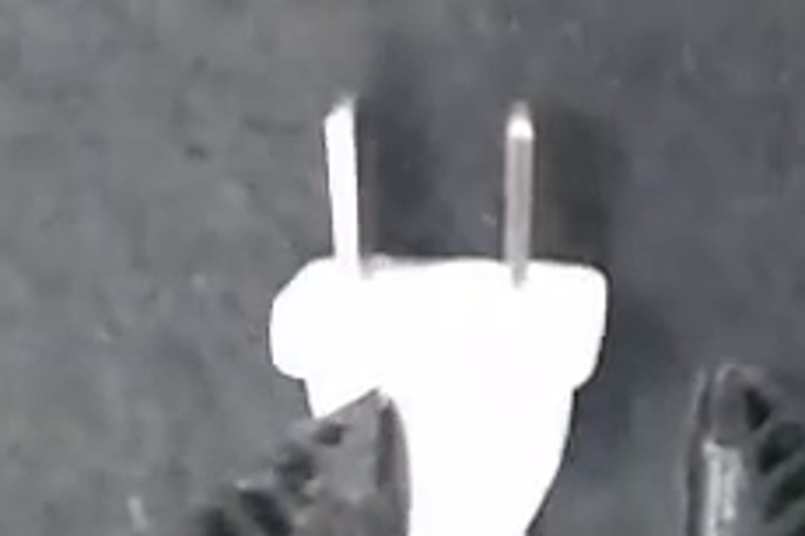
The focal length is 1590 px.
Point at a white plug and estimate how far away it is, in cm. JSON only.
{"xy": [477, 348], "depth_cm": 11.5}
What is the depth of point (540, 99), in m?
0.11
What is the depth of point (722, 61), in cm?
11.2
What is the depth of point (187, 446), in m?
0.12
